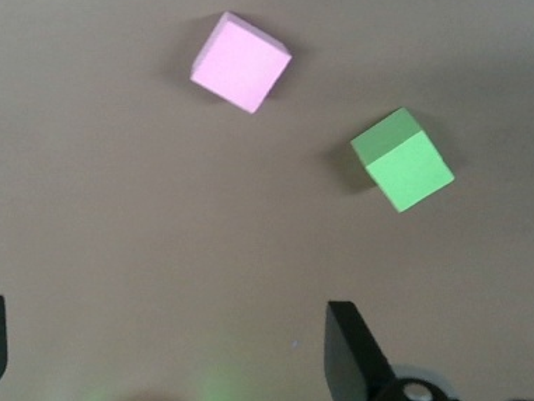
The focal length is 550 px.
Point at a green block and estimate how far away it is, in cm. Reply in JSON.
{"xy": [397, 152], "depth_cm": 48.8}
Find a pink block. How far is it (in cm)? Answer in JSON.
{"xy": [241, 60], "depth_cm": 46.0}
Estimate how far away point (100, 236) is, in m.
0.591
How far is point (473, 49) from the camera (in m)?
0.515
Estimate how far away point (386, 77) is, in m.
0.526
